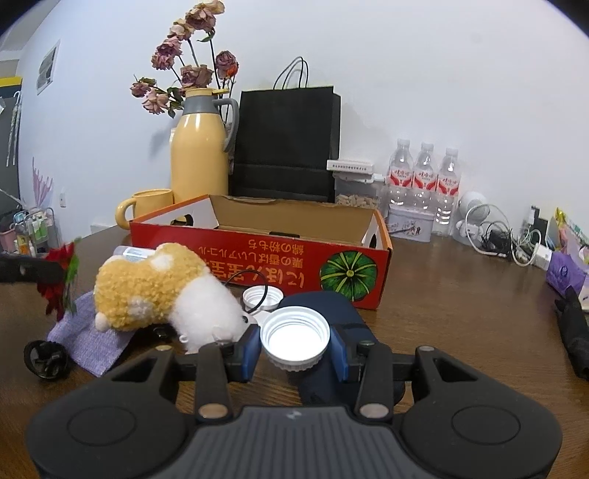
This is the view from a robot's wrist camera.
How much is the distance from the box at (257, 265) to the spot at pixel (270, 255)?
About 19 mm.
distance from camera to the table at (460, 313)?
About 285 mm.
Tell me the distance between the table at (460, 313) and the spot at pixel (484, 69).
About 663 mm.
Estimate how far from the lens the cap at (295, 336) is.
About 140 mm.
